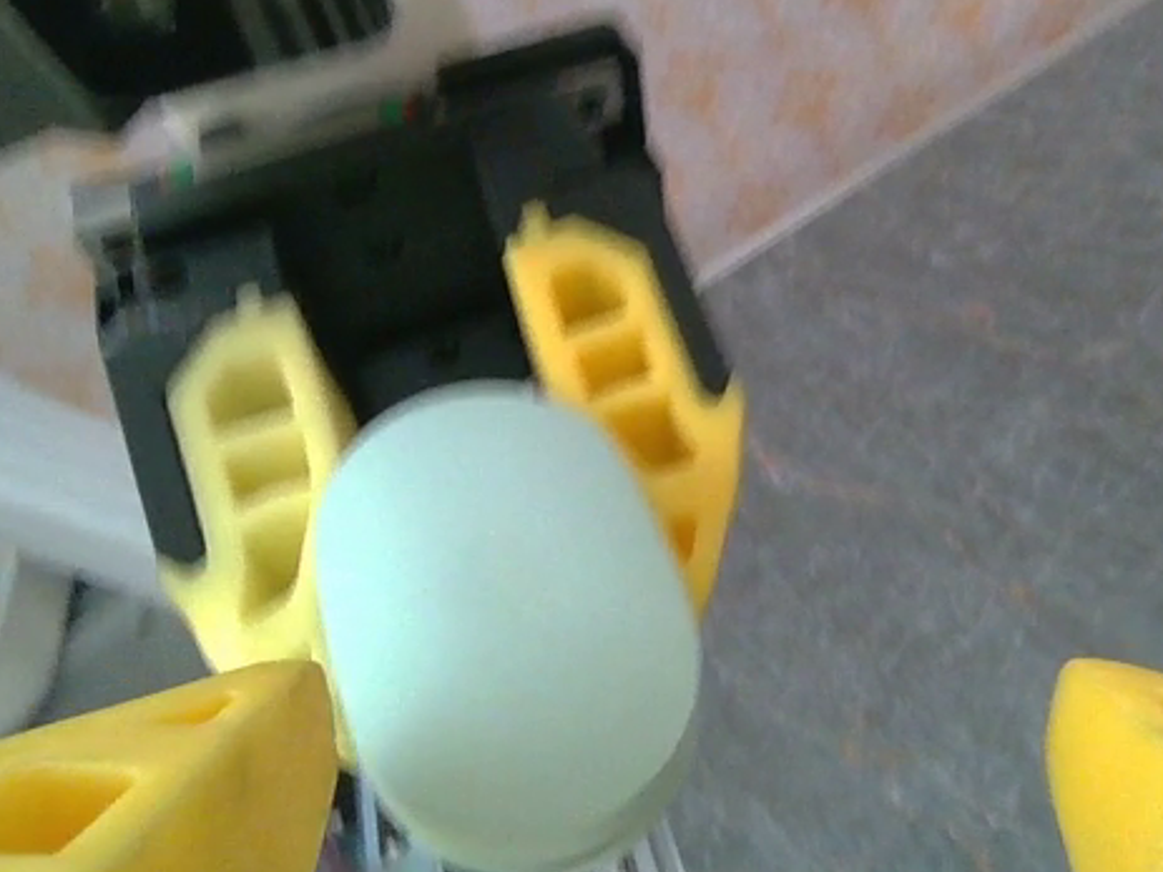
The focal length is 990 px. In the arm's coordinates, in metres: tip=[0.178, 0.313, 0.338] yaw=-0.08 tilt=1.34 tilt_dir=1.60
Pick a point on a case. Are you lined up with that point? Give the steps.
Case: at (506, 624)
Going straight down, the gripper lands: below the picture
Error right in the picture ≈ -0.021 m
Error up in the picture ≈ 0.013 m
Picture right, in the arm's axes = (cos(yaw), sin(yaw)) = (cos(-0.08), sin(-0.08)) = (0.997, -0.080)
Picture up, in the arm's axes = (-sin(yaw), cos(yaw)) = (0.080, 0.997)
Move = error right × picture right + error up × picture up = -0.021 × (0.997, -0.080) + 0.013 × (0.080, 0.997) = (-0.020, 0.015) m
Goal = tip + move = (0.178, 0.313) + (-0.020, 0.015) = (0.158, 0.328) m
Length of the move = √((-0.020)² + 0.015²) = 0.025 m
Lined up (within 0.02 m)? 0.025 ≥ 0.02, so no
